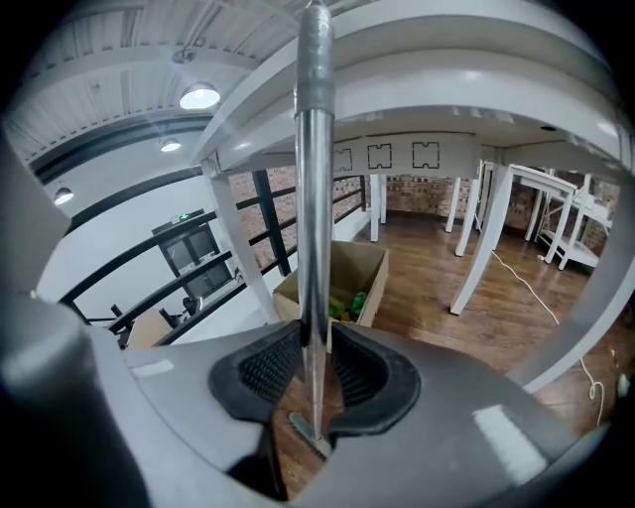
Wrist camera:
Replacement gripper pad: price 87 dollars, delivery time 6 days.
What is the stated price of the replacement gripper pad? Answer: 87 dollars.
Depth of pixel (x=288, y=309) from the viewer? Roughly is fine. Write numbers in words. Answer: Forty-eight centimetres.
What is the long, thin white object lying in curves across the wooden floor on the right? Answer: A white cable.
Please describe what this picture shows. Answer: A wide-angle view from a gripper shows its black-padded jaws around a metal rod, with white tables, a cardboard box, a dark railing and a wooden floor in the room beyond.
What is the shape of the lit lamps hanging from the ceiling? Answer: The lit ceiling lamps are round.
